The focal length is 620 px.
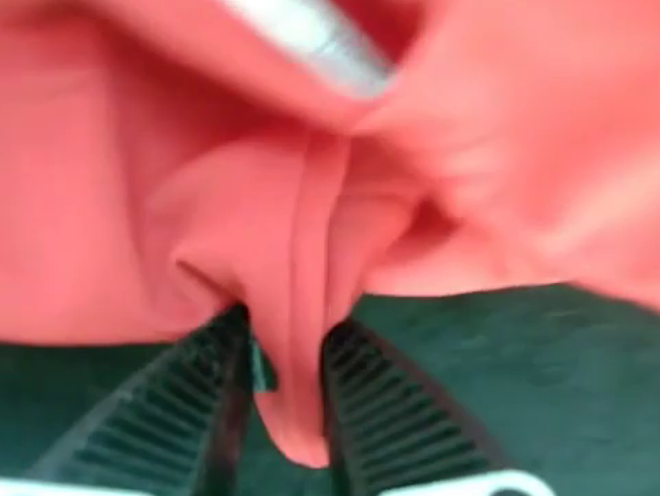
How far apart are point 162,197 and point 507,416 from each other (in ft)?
0.32

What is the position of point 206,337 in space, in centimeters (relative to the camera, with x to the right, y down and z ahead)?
(-2.2, 1.6, 11.0)

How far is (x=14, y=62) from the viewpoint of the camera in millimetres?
122

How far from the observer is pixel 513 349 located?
0.16 m

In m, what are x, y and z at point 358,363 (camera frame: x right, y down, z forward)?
(0.005, 0.019, 0.107)

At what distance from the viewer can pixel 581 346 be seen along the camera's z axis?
0.15m

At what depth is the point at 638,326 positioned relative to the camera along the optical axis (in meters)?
0.15

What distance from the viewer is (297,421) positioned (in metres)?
0.12

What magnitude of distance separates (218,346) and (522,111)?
0.07m

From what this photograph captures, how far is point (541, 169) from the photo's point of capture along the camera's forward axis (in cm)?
11.9

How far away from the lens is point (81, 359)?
0.16m

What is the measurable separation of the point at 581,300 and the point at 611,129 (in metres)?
0.05

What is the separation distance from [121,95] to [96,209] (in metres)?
0.02

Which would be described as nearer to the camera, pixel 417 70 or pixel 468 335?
pixel 417 70

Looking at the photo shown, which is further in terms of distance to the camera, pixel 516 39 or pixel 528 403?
pixel 528 403

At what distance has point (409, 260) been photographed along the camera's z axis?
0.13 metres

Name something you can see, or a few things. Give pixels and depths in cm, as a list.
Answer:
- red shirt (76, 162): 12.4 cm
